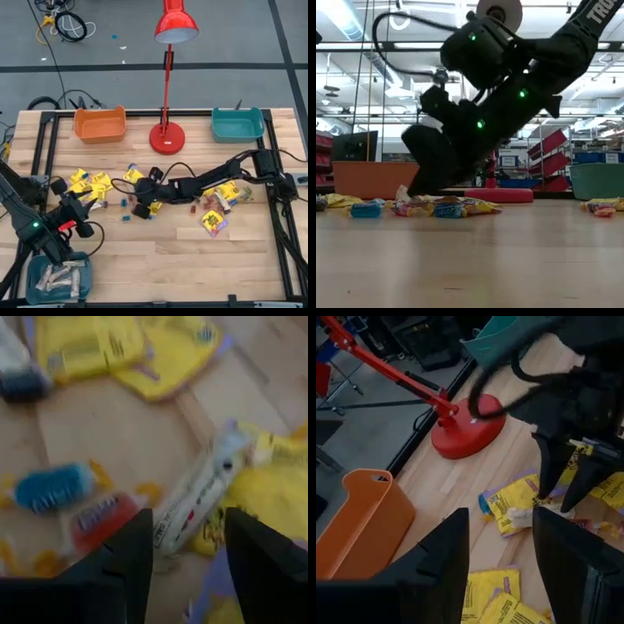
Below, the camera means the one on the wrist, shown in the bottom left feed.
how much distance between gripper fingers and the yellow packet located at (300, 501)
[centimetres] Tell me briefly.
5.6 cm in a straight line.
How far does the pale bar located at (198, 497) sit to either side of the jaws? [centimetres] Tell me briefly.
It's 0.8 cm right.
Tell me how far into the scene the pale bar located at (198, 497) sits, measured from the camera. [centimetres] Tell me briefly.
Around 12.0 cm.
